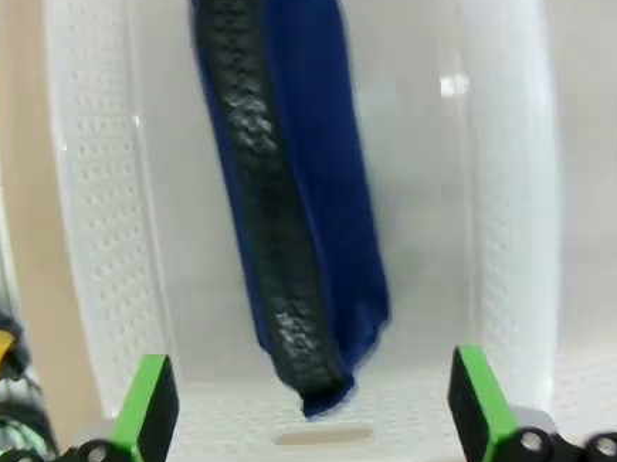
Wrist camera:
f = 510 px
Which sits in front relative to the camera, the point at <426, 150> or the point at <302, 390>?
point at <302, 390>
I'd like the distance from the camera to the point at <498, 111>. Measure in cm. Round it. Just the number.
24
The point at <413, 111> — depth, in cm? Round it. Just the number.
27
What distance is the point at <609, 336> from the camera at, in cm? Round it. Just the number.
29
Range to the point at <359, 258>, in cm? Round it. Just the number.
26
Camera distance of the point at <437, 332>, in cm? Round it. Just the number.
29
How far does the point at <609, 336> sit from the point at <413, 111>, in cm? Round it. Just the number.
19
